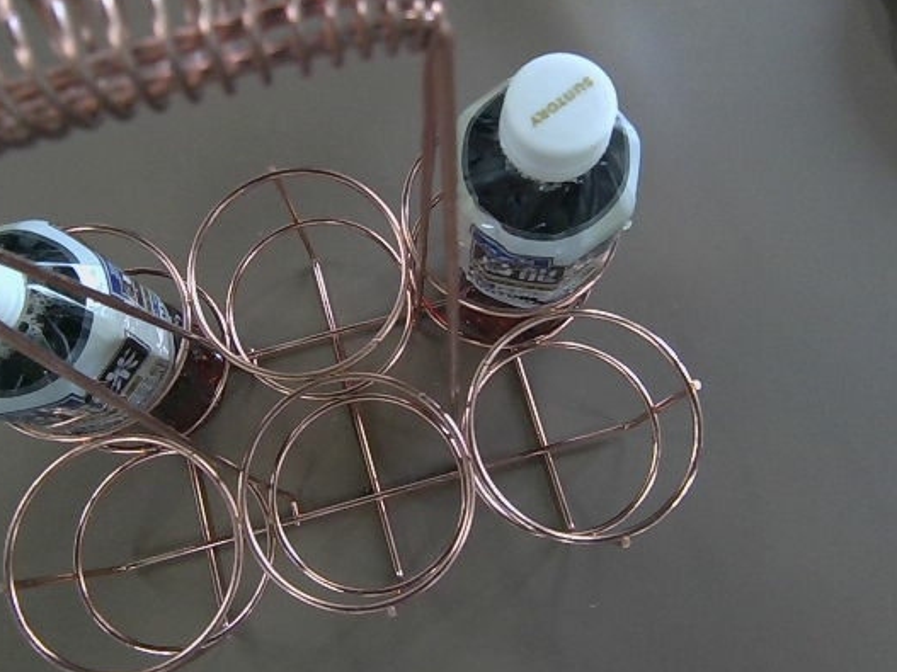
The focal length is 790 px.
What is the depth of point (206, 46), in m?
0.117
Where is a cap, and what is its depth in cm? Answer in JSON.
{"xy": [560, 106], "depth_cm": 21.4}
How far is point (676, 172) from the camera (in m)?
0.427
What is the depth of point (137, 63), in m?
0.114
